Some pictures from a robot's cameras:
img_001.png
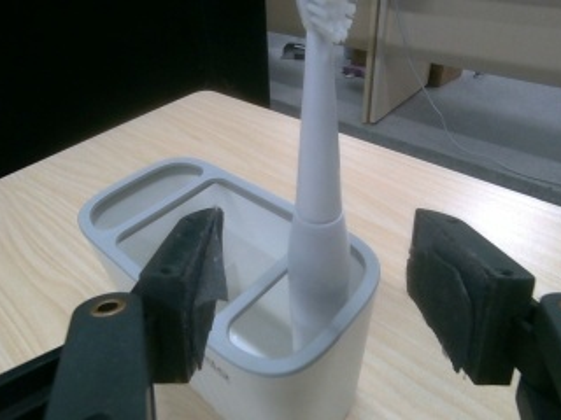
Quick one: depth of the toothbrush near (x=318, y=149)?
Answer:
It's about 11.3 cm away.
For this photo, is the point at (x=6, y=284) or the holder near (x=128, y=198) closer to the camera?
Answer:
That's the holder near (x=128, y=198).
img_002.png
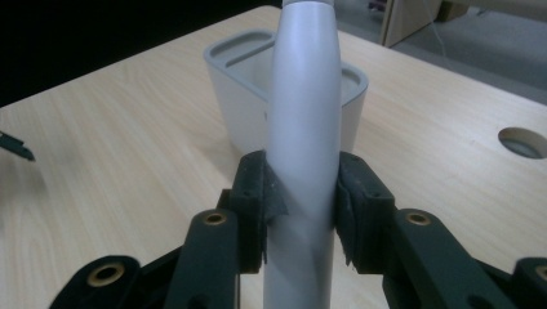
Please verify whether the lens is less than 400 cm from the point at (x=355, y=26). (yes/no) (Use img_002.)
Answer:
Yes.
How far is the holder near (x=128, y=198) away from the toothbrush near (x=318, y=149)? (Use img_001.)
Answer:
That's roughly 14.5 cm.
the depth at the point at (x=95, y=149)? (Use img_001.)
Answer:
It's 47.5 cm away.
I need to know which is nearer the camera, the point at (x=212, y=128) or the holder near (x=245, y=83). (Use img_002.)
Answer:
The holder near (x=245, y=83) is nearer the lens.
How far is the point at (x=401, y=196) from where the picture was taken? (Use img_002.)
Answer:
Its depth is about 27.4 cm.
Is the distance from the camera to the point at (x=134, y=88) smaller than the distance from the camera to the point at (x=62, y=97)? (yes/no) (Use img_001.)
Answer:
No.
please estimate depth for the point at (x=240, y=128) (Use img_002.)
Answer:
Roughly 28.0 cm from the viewpoint.
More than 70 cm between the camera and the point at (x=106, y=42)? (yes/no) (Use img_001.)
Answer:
Yes.
